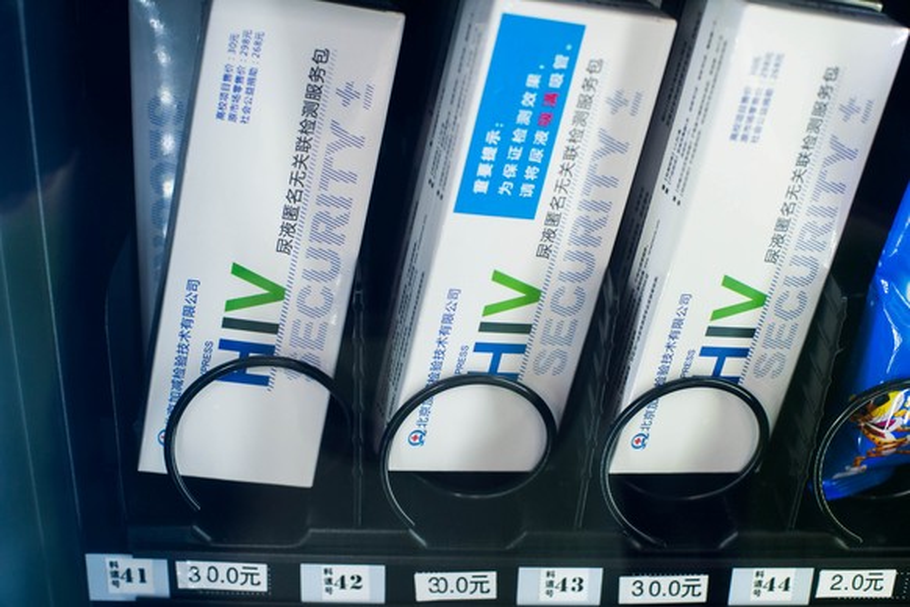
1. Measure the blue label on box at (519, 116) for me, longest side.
roughly 7.9 cm
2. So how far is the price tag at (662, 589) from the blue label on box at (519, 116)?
roughly 21.5 cm
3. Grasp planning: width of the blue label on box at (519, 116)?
roughly 3.2 cm
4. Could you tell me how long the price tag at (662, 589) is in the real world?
roughly 3.8 cm
